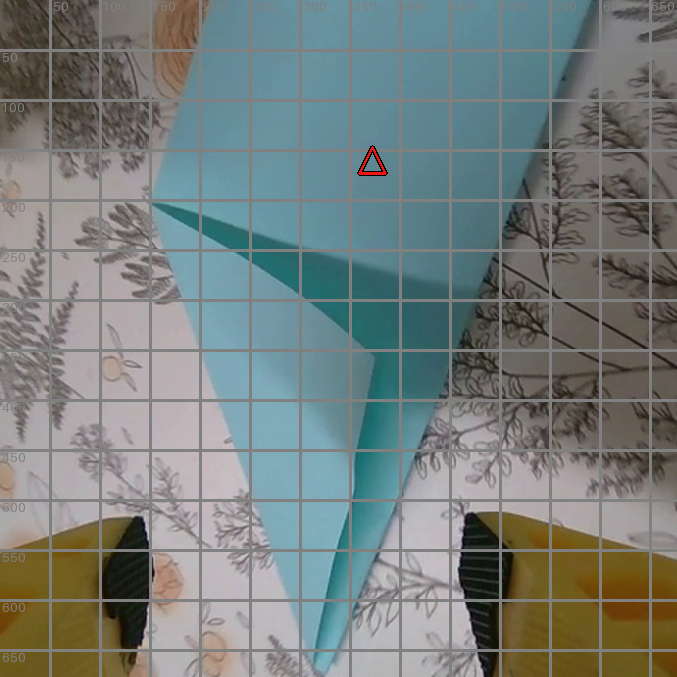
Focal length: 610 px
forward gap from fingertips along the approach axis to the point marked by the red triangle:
8.0 cm
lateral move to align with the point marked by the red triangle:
1.7 cm to the right
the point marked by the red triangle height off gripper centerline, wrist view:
4.3 cm up
